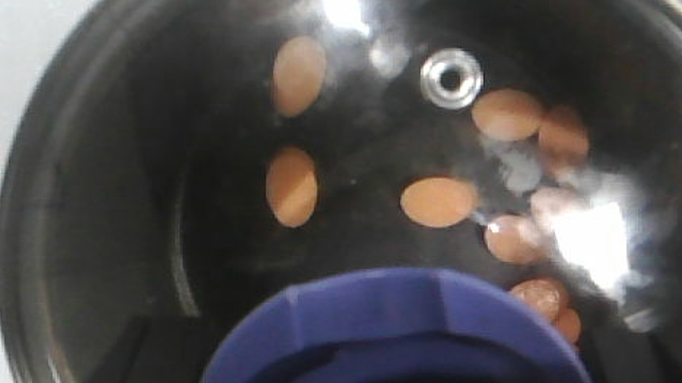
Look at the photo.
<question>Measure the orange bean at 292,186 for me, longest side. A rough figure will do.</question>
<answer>27 millimeters</answer>
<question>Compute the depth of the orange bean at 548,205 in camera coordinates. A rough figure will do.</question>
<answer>246 millimeters</answer>
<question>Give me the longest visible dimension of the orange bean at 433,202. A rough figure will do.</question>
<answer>26 millimeters</answer>
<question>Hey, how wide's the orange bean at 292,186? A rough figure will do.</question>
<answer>17 millimeters</answer>
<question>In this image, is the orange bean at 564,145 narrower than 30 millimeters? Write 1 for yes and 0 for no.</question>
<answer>1</answer>
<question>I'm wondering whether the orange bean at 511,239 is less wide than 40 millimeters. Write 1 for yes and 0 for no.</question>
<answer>1</answer>
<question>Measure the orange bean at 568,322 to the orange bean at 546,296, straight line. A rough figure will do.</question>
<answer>12 millimeters</answer>
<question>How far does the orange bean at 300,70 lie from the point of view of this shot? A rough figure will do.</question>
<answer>234 millimeters</answer>
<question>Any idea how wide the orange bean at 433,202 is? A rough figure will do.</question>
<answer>17 millimeters</answer>
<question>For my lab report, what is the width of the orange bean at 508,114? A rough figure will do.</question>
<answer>24 millimeters</answer>
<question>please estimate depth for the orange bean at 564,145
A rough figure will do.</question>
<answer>242 millimeters</answer>
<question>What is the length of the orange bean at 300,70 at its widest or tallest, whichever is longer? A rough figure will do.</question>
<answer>26 millimeters</answer>
